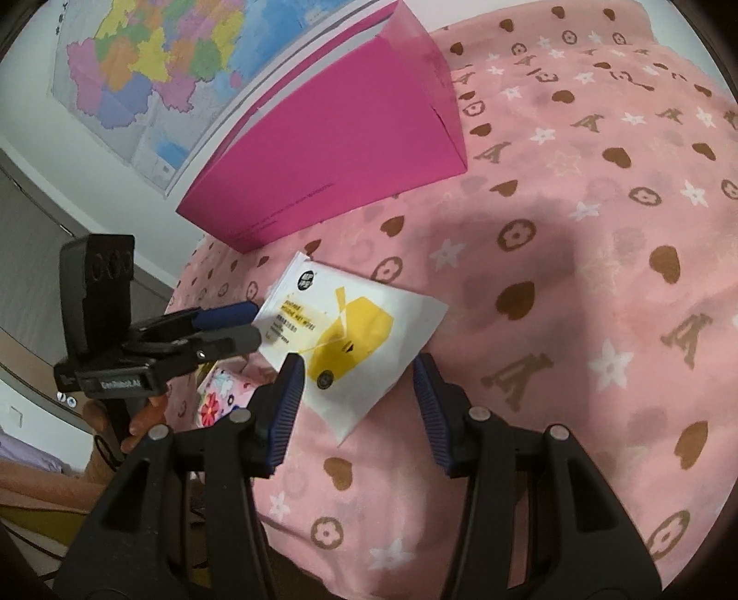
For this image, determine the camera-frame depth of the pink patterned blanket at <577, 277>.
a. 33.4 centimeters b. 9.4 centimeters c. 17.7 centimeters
b. 9.4 centimeters
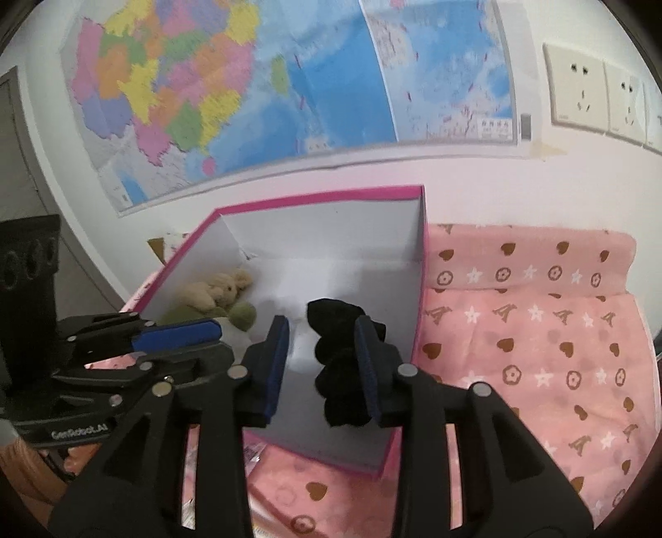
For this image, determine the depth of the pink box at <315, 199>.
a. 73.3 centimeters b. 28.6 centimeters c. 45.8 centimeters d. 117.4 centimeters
b. 28.6 centimeters
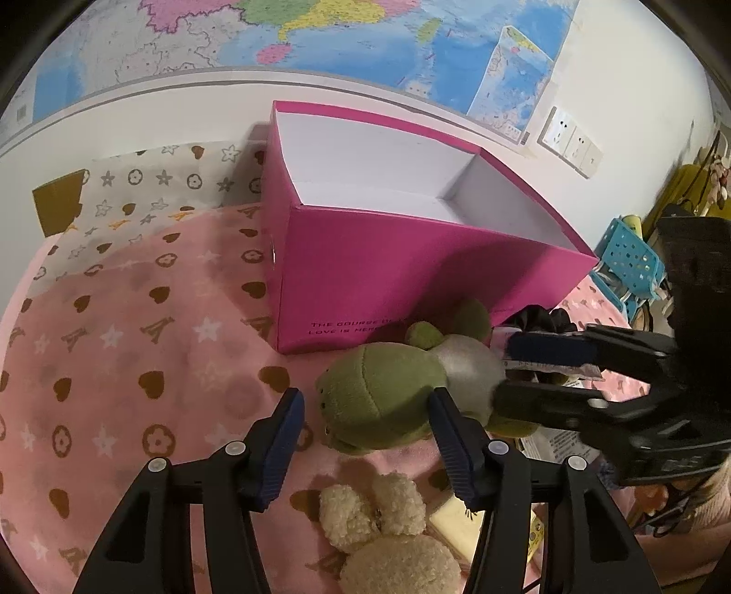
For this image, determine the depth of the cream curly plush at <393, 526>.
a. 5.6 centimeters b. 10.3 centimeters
b. 10.3 centimeters
